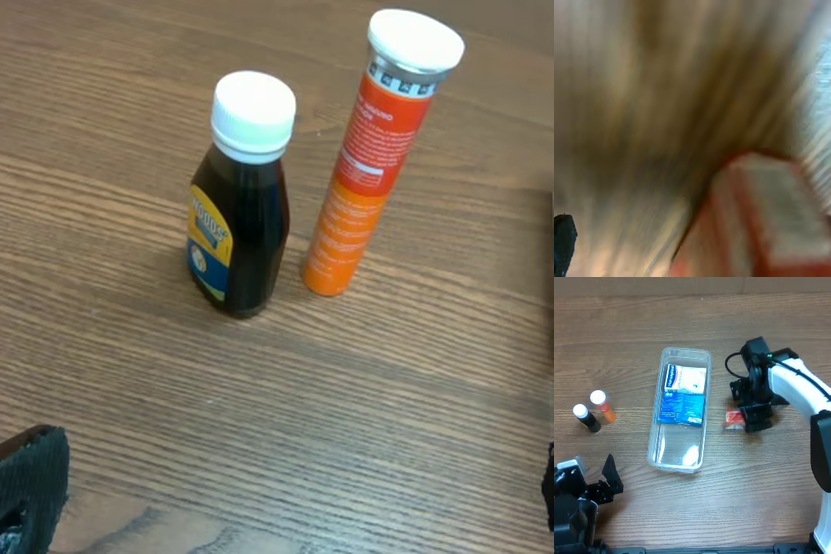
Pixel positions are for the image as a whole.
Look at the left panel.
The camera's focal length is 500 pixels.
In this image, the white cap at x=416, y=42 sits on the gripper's right.
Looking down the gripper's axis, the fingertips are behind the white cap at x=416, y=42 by 11.8 cm.
